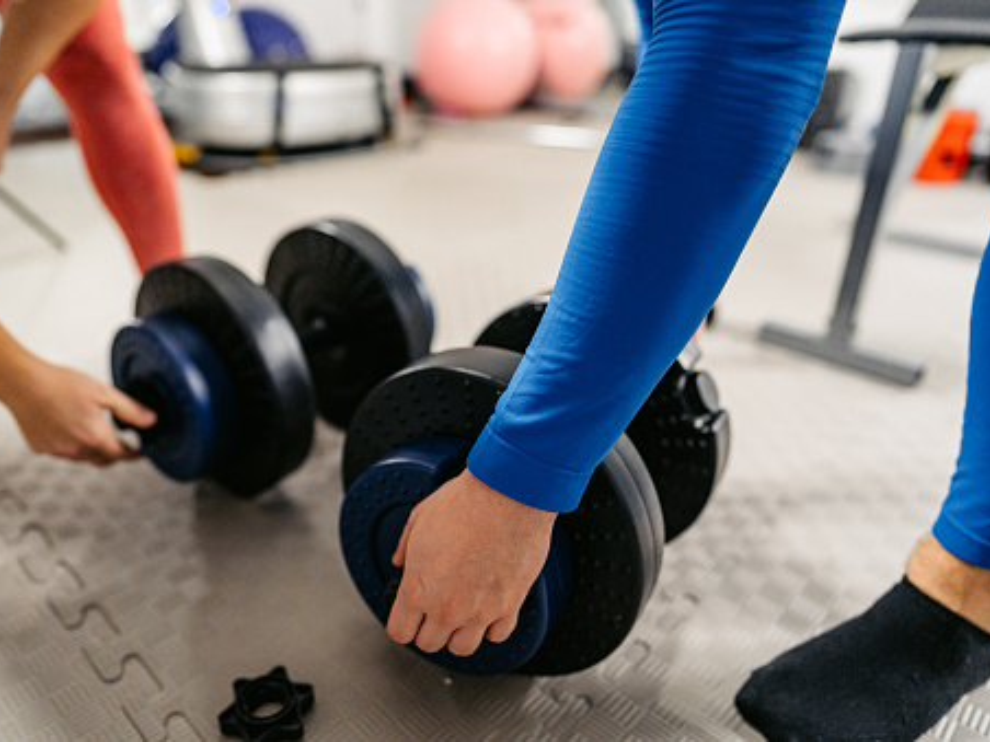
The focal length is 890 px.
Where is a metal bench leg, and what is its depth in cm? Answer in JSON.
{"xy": [861, 246], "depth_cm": 107.8}
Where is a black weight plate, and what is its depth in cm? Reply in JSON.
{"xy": [588, 528], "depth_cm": 54.9}
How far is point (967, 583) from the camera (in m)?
0.569
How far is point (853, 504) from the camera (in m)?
0.832
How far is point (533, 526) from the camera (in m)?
0.458
